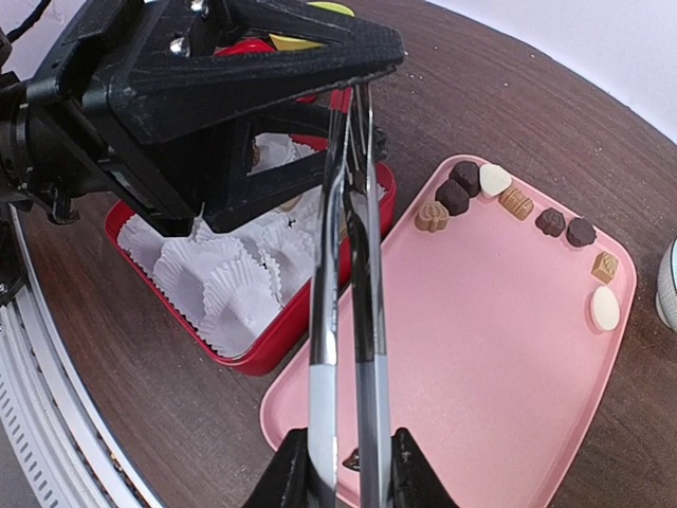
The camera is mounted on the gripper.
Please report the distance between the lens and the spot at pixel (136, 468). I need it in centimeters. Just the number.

22.1

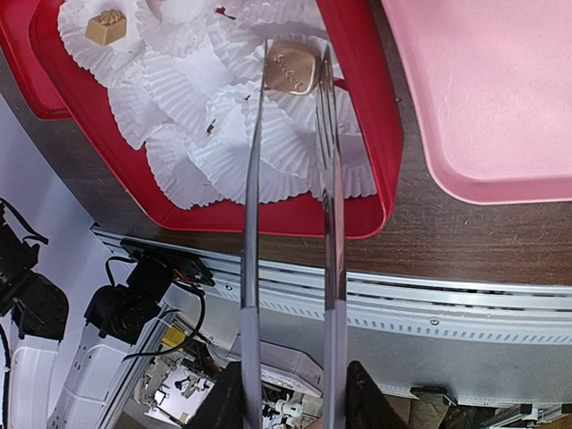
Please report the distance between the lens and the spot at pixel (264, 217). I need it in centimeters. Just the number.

18.5

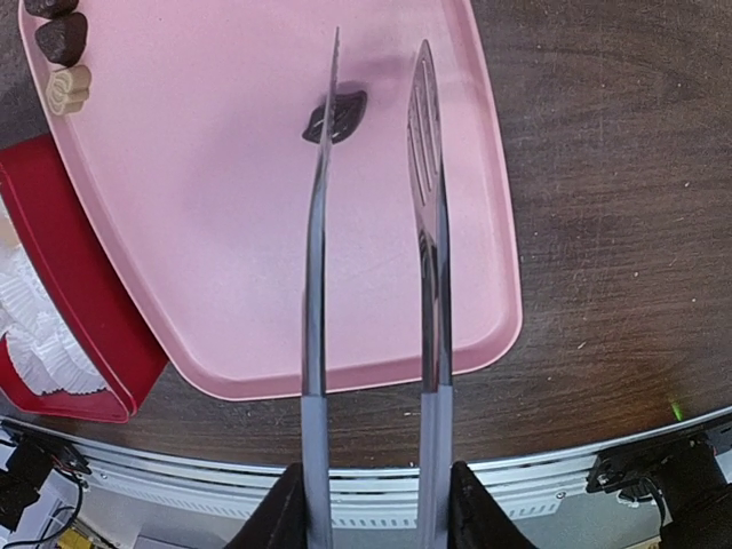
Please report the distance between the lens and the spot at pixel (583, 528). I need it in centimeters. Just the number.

36.4

